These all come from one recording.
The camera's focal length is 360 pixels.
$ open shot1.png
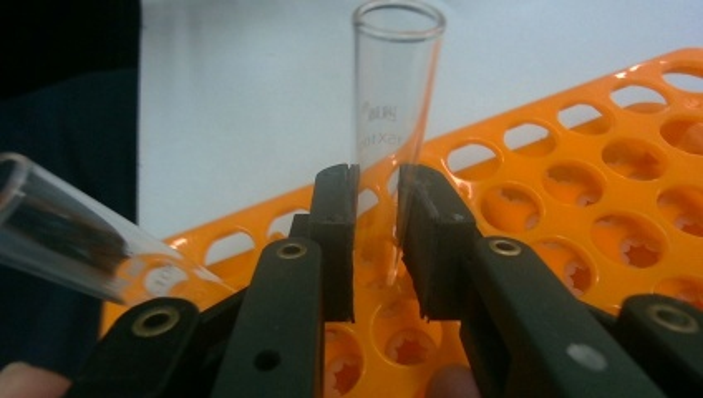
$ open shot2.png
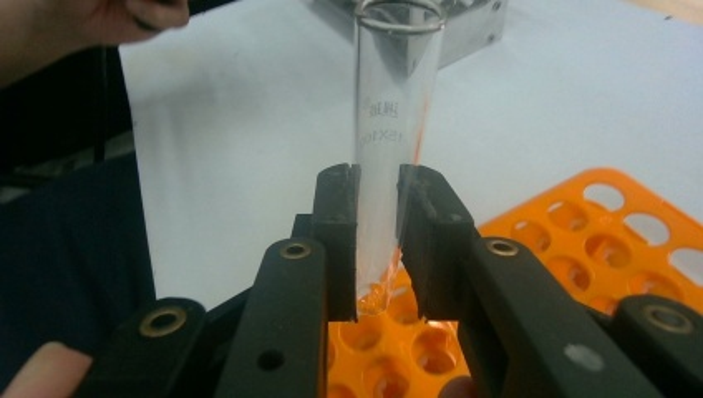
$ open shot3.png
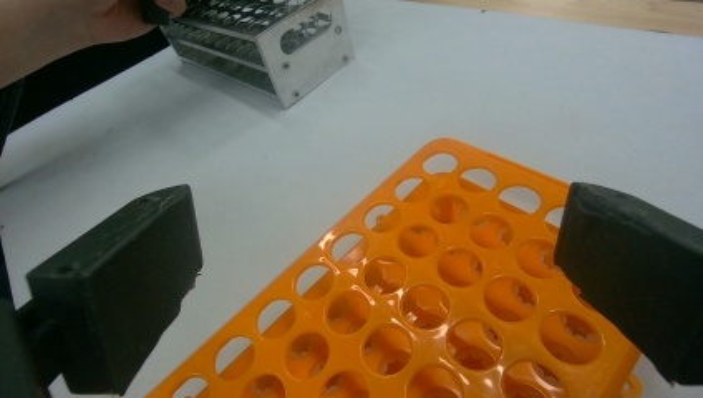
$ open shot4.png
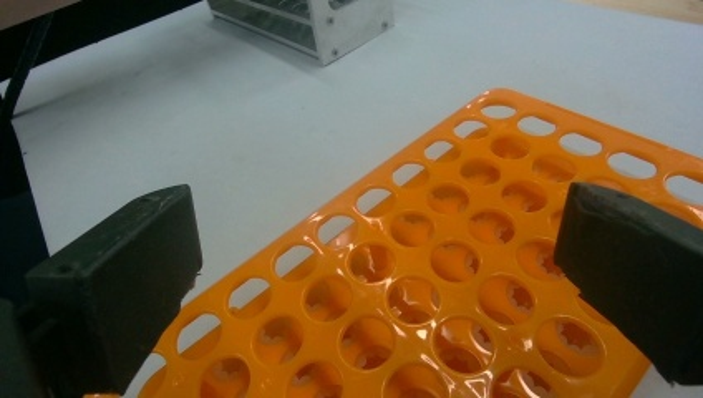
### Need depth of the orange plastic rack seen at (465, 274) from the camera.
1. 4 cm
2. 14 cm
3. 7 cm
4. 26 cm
2.

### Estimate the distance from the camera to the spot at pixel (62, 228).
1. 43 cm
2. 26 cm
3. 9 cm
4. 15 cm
2.

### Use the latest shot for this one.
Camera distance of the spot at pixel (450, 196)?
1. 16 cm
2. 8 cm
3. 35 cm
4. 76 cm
1.

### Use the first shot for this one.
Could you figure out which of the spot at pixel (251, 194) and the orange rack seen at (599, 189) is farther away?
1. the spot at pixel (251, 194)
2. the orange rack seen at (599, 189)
1.

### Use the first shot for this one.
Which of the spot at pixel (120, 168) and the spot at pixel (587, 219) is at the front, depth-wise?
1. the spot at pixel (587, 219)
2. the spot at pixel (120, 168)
1.

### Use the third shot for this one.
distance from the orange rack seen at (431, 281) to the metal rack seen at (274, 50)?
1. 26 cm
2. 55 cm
1.

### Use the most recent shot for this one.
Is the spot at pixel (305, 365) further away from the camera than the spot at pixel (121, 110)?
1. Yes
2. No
2.

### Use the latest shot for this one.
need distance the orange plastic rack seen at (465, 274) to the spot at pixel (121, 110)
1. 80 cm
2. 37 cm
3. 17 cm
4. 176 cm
2.

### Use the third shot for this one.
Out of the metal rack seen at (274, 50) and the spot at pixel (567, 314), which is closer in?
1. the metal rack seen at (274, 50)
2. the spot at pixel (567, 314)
2.

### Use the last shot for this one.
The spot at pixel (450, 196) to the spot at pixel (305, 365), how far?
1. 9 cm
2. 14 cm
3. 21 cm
1.

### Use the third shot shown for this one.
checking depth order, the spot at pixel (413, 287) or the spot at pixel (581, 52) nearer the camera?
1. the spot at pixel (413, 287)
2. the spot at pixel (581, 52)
1.

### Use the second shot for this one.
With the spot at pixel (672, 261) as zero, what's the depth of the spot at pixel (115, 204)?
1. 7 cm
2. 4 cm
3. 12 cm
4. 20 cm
4.

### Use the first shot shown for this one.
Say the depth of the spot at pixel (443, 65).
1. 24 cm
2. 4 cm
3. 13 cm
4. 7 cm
1.

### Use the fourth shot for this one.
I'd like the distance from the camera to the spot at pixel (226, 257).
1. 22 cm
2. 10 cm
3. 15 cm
1.

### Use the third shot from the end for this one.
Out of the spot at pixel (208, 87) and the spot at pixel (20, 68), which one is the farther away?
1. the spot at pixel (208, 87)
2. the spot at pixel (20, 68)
1.

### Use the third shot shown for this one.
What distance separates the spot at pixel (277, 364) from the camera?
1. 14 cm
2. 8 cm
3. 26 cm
1.

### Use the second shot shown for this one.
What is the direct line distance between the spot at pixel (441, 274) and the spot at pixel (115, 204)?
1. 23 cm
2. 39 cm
2.

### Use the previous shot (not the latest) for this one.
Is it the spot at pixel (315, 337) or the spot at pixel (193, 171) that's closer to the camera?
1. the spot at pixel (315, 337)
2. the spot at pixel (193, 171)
1.

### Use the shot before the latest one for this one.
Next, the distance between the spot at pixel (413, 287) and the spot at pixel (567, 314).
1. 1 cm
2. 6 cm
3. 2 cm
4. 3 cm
2.

